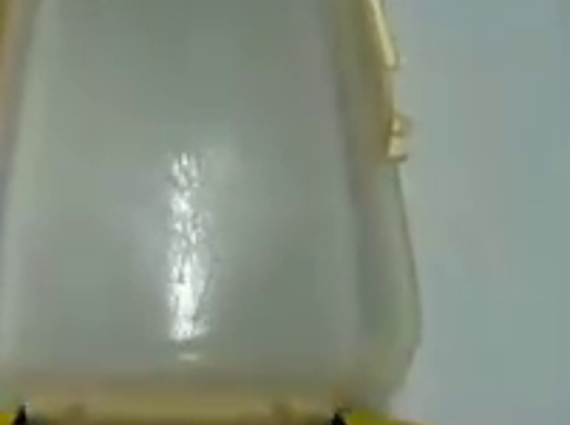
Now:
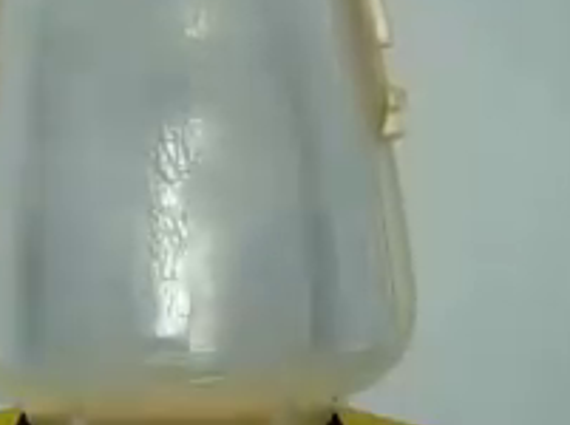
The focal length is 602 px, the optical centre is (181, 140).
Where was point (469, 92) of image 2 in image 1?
out of view
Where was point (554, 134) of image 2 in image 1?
out of view
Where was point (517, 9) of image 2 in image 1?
out of view
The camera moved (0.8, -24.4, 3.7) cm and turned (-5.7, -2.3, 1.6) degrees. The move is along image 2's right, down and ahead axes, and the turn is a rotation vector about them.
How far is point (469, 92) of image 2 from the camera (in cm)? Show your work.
In image 1: out of view, so can't triangulate
Depth by eye ≈ 23.0 cm
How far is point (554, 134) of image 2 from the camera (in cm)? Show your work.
In image 1: out of view, so can't triangulate
Depth by eye ≈ 22.0 cm
